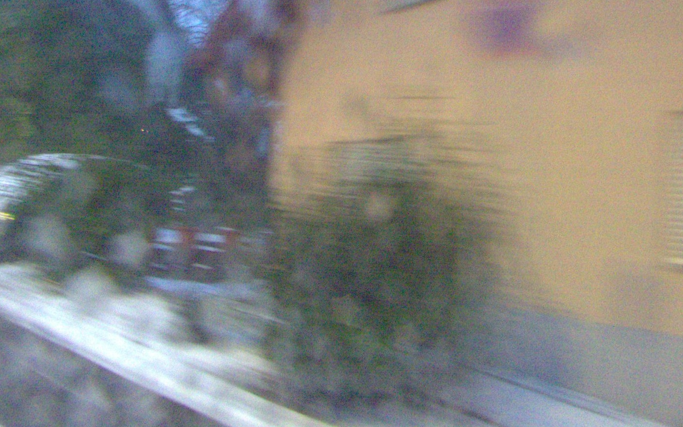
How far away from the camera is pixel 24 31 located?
9707mm

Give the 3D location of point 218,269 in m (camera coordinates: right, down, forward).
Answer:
(-2.32, 1.00, 9.02)

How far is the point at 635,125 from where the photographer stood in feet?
14.2

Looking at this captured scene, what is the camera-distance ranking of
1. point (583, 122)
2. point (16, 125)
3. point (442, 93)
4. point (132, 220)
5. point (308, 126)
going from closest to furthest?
1. point (583, 122)
2. point (442, 93)
3. point (132, 220)
4. point (308, 126)
5. point (16, 125)

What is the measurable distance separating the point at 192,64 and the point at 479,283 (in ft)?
18.5

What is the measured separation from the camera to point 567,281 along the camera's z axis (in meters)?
4.58

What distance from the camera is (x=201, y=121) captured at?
1297 centimetres

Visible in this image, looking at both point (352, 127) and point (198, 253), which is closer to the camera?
point (352, 127)

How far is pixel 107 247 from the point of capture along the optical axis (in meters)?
5.62

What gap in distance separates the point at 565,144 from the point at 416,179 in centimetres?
212

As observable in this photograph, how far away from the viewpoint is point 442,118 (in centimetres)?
547

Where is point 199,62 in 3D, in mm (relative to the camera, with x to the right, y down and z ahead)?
(-2053, -2084, 6786)

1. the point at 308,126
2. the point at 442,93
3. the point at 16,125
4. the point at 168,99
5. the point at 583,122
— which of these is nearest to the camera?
the point at 583,122

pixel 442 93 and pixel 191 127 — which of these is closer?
pixel 442 93

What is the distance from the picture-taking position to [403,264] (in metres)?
2.90

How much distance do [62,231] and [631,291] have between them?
18.6 ft

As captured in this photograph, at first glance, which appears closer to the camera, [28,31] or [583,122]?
[583,122]

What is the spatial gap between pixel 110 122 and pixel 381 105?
726 centimetres

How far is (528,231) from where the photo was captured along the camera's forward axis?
190 inches

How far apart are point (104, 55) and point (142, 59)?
33.4 inches

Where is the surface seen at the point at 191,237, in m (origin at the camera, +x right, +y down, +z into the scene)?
(-2.70, 0.40, 8.55)

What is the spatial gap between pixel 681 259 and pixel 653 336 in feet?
2.10

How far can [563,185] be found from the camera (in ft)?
15.3
